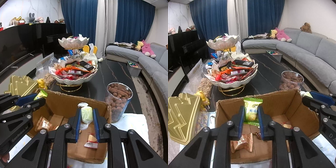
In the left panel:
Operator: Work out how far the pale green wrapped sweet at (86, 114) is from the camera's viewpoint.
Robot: around 11.1 cm
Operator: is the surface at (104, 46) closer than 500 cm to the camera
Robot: yes
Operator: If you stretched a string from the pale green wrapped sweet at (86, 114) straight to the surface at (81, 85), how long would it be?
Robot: around 38.7 cm
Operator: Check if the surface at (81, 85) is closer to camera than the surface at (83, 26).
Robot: yes
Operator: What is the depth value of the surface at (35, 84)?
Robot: around 34.1 cm
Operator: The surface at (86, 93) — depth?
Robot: around 43.8 cm
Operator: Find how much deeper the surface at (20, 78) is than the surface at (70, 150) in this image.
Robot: around 8.5 cm
